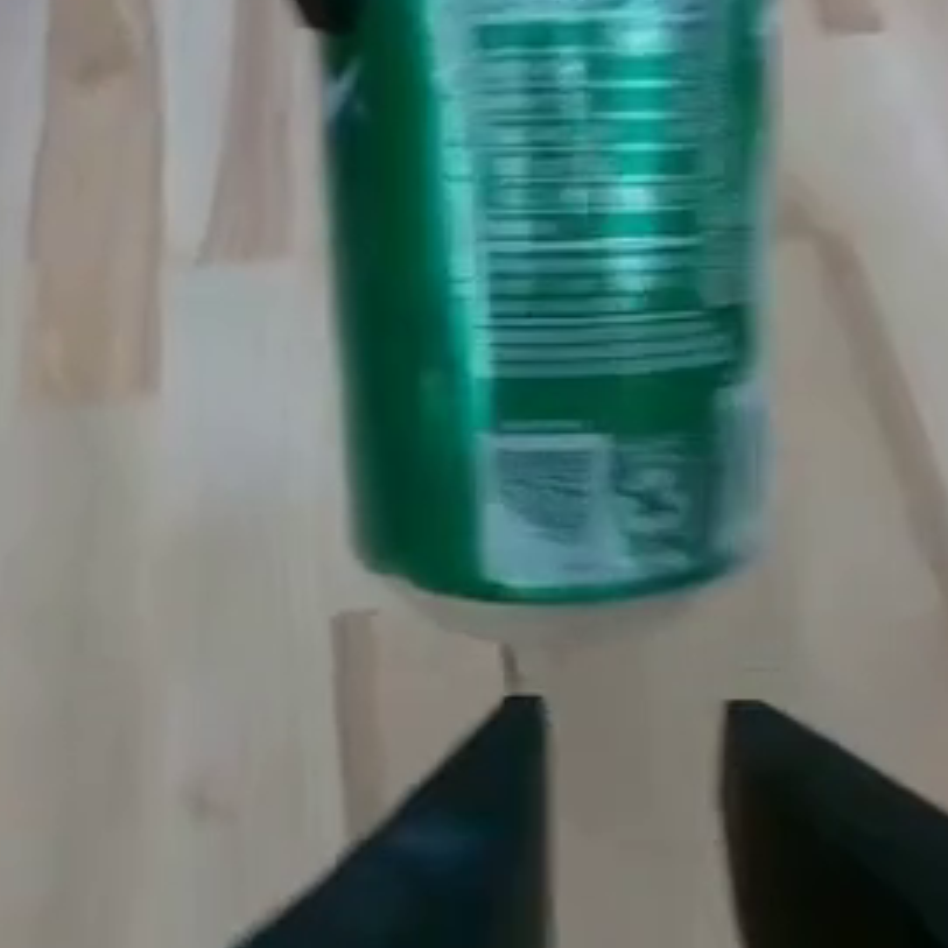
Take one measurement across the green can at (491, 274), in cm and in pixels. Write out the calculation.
Physical size: about 5.9 cm
Edge pixels: (337, 274), (760, 274)
Apparent size = 760 - 337 = 423 px
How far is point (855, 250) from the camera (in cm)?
36.7
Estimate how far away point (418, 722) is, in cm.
28.9
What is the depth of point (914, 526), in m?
0.318
